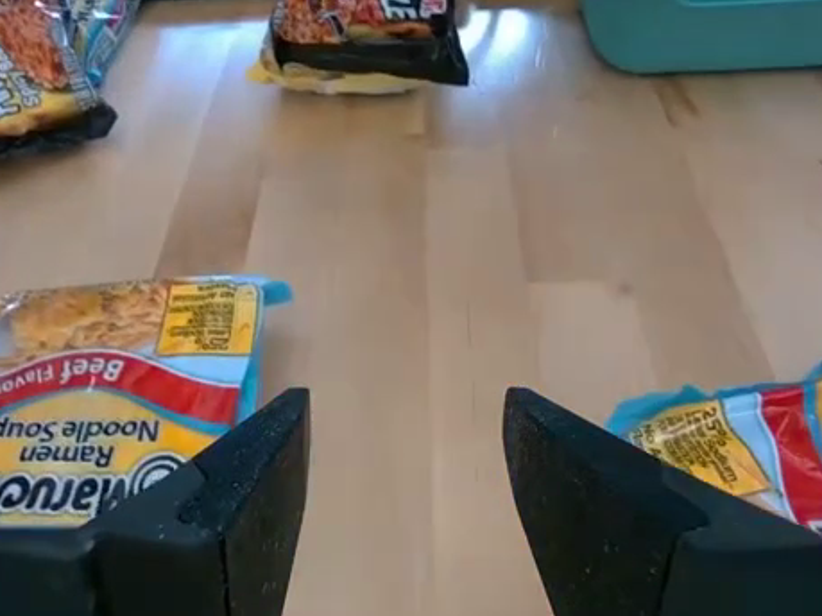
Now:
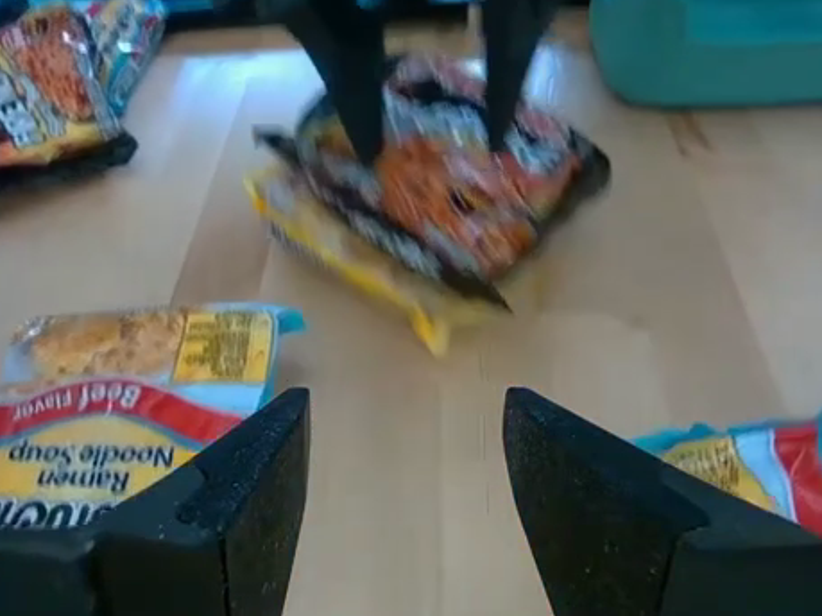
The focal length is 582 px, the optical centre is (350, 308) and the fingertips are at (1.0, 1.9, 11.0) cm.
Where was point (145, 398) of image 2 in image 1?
[129, 372]
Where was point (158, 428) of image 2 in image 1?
[142, 402]
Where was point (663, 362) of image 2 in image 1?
[651, 327]
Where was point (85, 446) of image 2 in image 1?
[67, 421]
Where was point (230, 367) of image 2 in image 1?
[215, 340]
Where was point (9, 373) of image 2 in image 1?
out of view
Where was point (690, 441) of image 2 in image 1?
[679, 405]
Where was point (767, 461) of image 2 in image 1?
[754, 423]
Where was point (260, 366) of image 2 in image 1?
[246, 338]
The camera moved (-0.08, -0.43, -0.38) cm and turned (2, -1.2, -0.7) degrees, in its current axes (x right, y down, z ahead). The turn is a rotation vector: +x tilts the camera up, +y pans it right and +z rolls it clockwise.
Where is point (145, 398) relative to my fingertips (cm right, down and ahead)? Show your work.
Same point in image 1: (129, 372)
Lens distortion: small
Without the rotation = (129, 372) rotated by (-2, 1.2, 0.7) degrees = (141, 389)
Parallax in y = 389 - 398 = -9 px, too small to triangulate
Depth: about 23.2 cm
Right of the camera = (x - centre x) * depth / focal length = (145 - 350) * 23.2 / 582 = -8.2 cm
Down from the camera = (y - centre y) * depth / focal length = (398 - 308) * 23.2 / 582 = 3.6 cm
Offset = (right, down, depth) - fingertips = (-8.2, 3.6, 23.2) - (1.0, 1.9, 11.0) = (-9.2, 1.7, 12.2) cm
Between the fingers? no
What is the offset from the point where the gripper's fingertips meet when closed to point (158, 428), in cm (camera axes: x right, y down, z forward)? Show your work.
Same point in image 1: (142, 402)
Lens distortion: small
Without the rotation = (142, 402) rotated by (-2, 1.2, 0.7) degrees = (153, 420)
Parallax in y = 420 - 428 = -8 px, too small to triangulate
Depth: about 22.5 cm
Right of the camera = (x - centre x) * depth / focal length = (158 - 350) * 22.5 / 582 = -7.4 cm
Down from the camera = (y - centre y) * depth / focal length = (428 - 308) * 22.5 / 582 = 4.6 cm
Offset = (right, down, depth) - fingertips = (-7.4, 4.6, 22.5) - (1.0, 1.9, 11.0) = (-8.4, 2.7, 11.5) cm
Between the fingers? no
